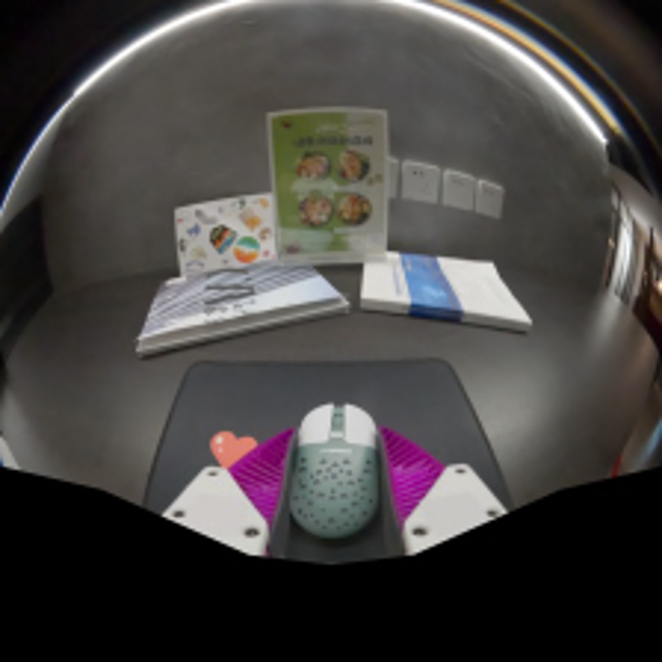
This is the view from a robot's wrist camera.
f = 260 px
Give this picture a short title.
Gripper around a computer mouse
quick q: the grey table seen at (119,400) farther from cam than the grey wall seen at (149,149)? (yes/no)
no
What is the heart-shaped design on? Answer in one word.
Mat
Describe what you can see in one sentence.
A green and white computer mouse is between the gripper's jaws over a dark mat on a grey table, with stacks of booklets and two upright illustrated cards near a grey wall behind it.
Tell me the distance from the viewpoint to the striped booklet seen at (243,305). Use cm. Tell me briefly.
Around 35.2 centimeters.
